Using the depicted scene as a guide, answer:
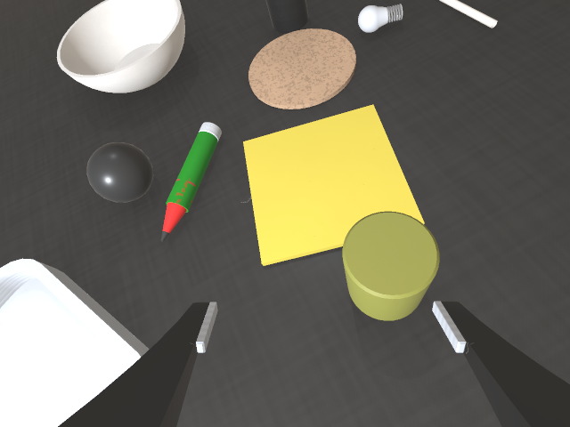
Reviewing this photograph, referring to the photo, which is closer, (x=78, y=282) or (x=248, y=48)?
(x=78, y=282)

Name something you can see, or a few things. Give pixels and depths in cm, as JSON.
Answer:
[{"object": "coaster", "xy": [302, 68], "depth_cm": 28.1}, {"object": "tile", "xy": [322, 183], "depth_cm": 22.6}, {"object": "cylinder", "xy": [389, 264], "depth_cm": 14.7}, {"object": "bulb", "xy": [378, 17], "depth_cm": 27.5}, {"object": "bowl", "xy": [124, 44], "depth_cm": 34.3}, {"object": "ball", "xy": [119, 172], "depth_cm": 22.6}]

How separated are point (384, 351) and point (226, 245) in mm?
113

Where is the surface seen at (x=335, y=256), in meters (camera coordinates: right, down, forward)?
(0.030, 0.026, 0.206)

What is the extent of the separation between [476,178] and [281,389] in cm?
16.7

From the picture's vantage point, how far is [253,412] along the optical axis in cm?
17.7

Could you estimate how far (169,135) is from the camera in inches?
11.18

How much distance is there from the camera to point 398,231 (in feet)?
0.500

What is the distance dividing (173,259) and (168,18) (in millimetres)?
240

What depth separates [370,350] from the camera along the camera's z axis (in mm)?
179

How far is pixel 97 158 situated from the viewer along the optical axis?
22.7 cm

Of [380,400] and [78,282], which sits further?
[78,282]

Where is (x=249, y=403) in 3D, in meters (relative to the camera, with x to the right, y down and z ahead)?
(-0.018, 0.099, 0.179)

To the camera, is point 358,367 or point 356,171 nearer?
point 358,367

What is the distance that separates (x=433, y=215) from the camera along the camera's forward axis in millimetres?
205

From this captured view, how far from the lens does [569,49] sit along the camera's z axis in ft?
0.788

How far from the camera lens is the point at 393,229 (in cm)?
15.3

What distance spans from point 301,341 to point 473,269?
0.331 feet
